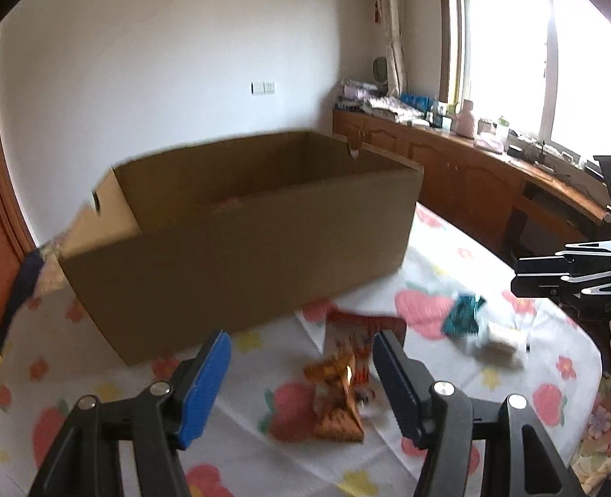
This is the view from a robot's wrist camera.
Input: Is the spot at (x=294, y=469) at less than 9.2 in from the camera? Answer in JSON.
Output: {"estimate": true}
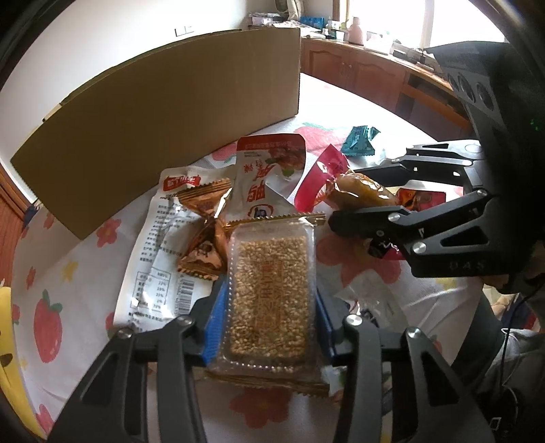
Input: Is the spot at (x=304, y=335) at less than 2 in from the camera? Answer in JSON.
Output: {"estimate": false}
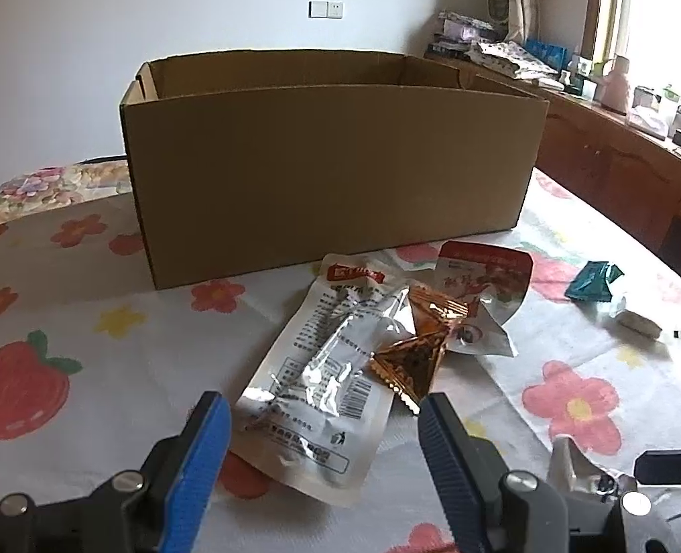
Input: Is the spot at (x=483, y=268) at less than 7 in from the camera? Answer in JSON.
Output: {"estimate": false}
